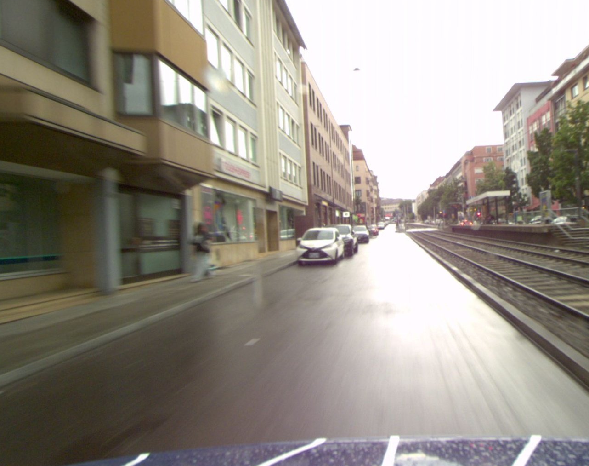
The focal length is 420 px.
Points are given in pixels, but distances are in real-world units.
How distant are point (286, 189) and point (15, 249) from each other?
16239mm

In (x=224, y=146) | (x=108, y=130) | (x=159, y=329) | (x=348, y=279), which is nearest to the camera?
(x=159, y=329)

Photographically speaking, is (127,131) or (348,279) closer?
(127,131)

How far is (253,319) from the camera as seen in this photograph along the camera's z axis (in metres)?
8.02

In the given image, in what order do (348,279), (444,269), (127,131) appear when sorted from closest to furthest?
(127,131)
(348,279)
(444,269)

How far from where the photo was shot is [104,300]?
34.6ft

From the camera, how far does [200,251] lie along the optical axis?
12.2 meters

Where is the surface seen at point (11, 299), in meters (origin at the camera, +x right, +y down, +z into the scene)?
(-5.10, 1.25, 9.50)

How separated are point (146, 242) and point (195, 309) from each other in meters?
3.83

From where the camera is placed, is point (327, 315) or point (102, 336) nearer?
point (102, 336)

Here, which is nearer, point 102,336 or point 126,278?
point 102,336

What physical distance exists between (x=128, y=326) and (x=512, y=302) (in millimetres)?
6828

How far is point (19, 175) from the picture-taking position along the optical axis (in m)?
9.21

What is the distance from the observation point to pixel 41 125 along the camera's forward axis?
299 inches

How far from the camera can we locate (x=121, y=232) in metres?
11.4

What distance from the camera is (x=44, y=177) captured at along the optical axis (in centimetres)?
963

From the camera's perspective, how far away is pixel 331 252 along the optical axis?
16712mm

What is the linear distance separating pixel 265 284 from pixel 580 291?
838 centimetres

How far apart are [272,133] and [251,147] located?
3069mm

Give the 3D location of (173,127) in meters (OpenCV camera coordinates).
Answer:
(-2.80, -2.65, 11.49)

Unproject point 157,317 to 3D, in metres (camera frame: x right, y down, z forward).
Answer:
(-2.30, 1.52, 8.37)

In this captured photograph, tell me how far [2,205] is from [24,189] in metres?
0.50

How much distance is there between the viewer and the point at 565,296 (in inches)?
312
